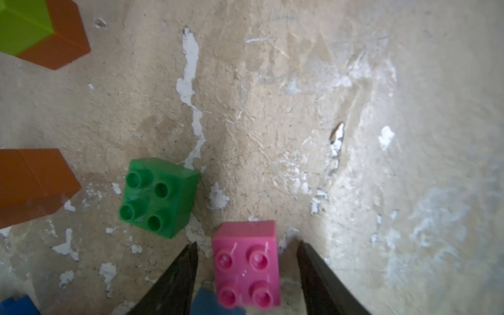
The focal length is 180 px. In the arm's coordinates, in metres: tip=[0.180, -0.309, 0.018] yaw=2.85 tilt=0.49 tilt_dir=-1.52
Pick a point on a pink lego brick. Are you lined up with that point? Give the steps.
Pink lego brick: pixel (247, 263)
Where the gripper would land: (250, 254)
Offset right in the image ≈ 0.001 m
Offset up in the image ≈ 0.002 m
Image right, in the arm's axes = (cos(yaw), sin(yaw)) = (cos(2.85), sin(2.85)) = (-0.958, 0.287)
Image up, in the arm's axes = (-sin(yaw), cos(yaw)) = (-0.287, -0.958)
Move = offset right · image right + offset up · image up = 0.001 · (-0.958, 0.287) + 0.002 · (-0.287, -0.958) = (-0.002, -0.002) m
Goal = tip + move = (0.180, -0.309) + (-0.002, -0.002) = (0.178, -0.311) m
Distance to move = √((-0.002)² + (-0.002)²) = 0.003 m
Lined up (within 0.02 m)? 0.003 < 0.02, so yes
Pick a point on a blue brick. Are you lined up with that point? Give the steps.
Blue brick: pixel (203, 301)
Where the gripper would land: (250, 254)
Offset right in the image ≈ -0.028 m
Offset up in the image ≈ -0.029 m
Image right, in the arm's axes = (cos(yaw), sin(yaw)) = (cos(2.85), sin(2.85)) = (-0.958, 0.287)
Image up, in the arm's axes = (-sin(yaw), cos(yaw)) = (-0.287, -0.958)
Move = offset right · image right + offset up · image up = -0.028 · (-0.958, 0.287) + (-0.029) · (-0.287, -0.958) = (0.035, 0.020) m
Goal = tip + move = (0.180, -0.309) + (0.035, 0.020) = (0.215, -0.289) m
Distance to move = √(0.035² + 0.020²) = 0.040 m
Lined up (within 0.02 m)? 0.040 ≥ 0.02, so no
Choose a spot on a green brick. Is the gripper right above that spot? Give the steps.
Green brick: pixel (158, 196)
Where the gripper would land: (250, 254)
Offset right in the image ≈ -0.044 m
Offset up in the image ≈ 0.031 m
Image right, in the arm's axes = (cos(yaw), sin(yaw)) = (cos(2.85), sin(2.85)) = (-0.958, 0.287)
Image up, in the arm's axes = (-sin(yaw), cos(yaw)) = (-0.287, -0.958)
Move = offset right · image right + offset up · image up = -0.044 · (-0.958, 0.287) + 0.031 · (-0.287, -0.958) = (0.033, -0.042) m
Goal = tip + move = (0.180, -0.309) + (0.033, -0.042) = (0.213, -0.351) m
Distance to move = √(0.033² + (-0.042)²) = 0.053 m
Lined up (within 0.02 m)? 0.053 ≥ 0.02, so no
